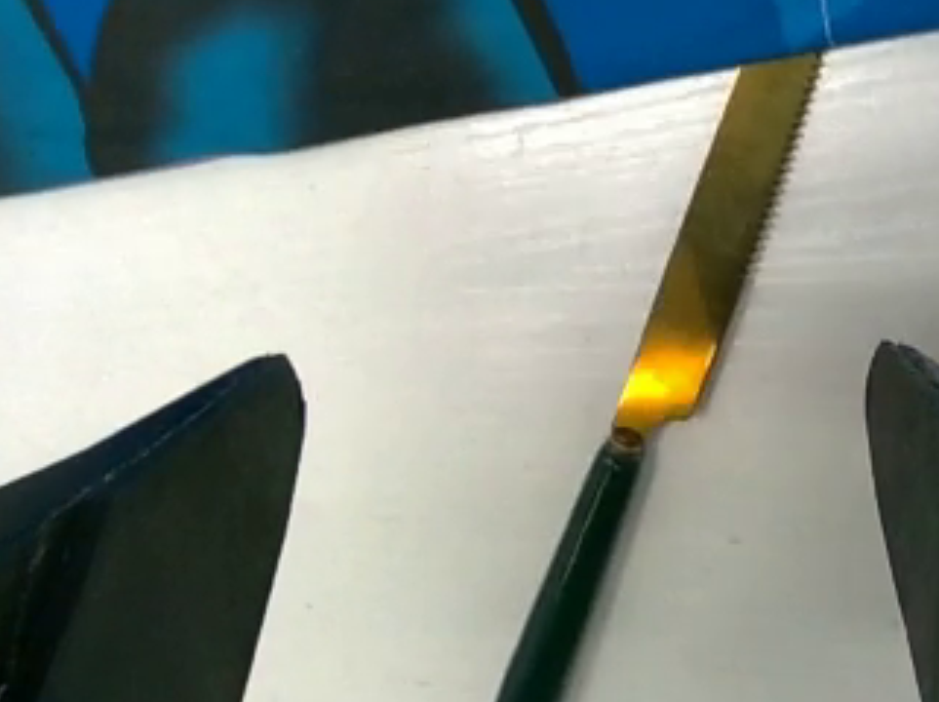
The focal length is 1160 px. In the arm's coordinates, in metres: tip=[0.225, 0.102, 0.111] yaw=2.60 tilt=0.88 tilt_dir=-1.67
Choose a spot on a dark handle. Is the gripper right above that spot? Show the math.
Dark handle: at (563, 609)
Going straight down, the gripper lands at: (797, 281)
Error right in the image ≈ -0.051 m
Error up in the image ≈ -0.075 m
Image right, in the arm's axes = (cos(yaw), sin(yaw)) = (cos(2.60), sin(2.60)) = (-0.857, 0.516)
Image up, in the arm's axes = (-sin(yaw), cos(yaw)) = (-0.516, -0.857)
Move = error right × image right + error up × image up = -0.051 × (-0.857, 0.516) + (-0.075) × (-0.516, -0.857) = (0.082, 0.038) m
Target = tip + move = (0.225, 0.102) + (0.082, 0.038) = (0.307, 0.140) m
Length of the move = √(0.082² + 0.038²) = 0.090 m
Lined up (within 0.02 m)? 0.090 ≥ 0.02, so no
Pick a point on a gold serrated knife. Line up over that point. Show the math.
Gold serrated knife: at (738, 188)
Going straight down, the gripper lands at: (797, 281)
Error right in the image ≈ -0.011 m
Error up in the image ≈ 0.018 m
Image right, in the arm's axes = (cos(yaw), sin(yaw)) = (cos(2.60), sin(2.60)) = (-0.857, 0.516)
Image up, in the arm's axes = (-sin(yaw), cos(yaw)) = (-0.516, -0.857)
Move = error right × image right + error up × image up = -0.011 × (-0.857, 0.516) + 0.018 × (-0.516, -0.857) = (0.000, -0.021) m
Target = tip + move = (0.225, 0.102) + (0.000, -0.021) = (0.225, 0.081) m
Length of the move = √(0.000² + (-0.021)²) = 0.021 m
Lined up before moving (within 0.02 m)? 0.021 ≥ 0.02, so no
